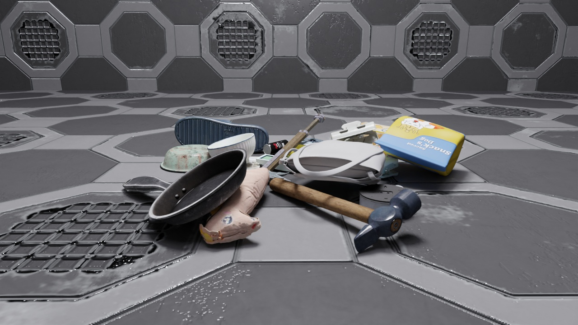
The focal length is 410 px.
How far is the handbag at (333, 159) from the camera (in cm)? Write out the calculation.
Edges: (281, 158), (383, 168)
True size ~ 20.0 cm
Size in the image = sqrt((383 - 281)**2 + (168 - 158)**2) = 102 px
Distance from the camera = focal length * true size / size in the image = 410 * 20.0 / 102 = 80.4 cm
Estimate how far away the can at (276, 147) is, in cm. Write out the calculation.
Edges: (262, 147), (288, 141)
True size ~ 7.3 cm
Size in the image = sqrt((288 - 262)**2 + (147 - 141)**2) = 27 px
Distance from the camera = focal length * true size / size in the image = 410 * 7.3 / 27 = 110.9 cm
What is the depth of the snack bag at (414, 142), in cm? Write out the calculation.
Edges: (383, 132), (457, 159)
True size ~ 17.8 cm
Size in the image = sqrt((457 - 383)**2 + (159 - 132)**2) = 79 px
Distance from the camera = focal length * true size / size in the image = 410 * 17.8 / 79 = 92.4 cm
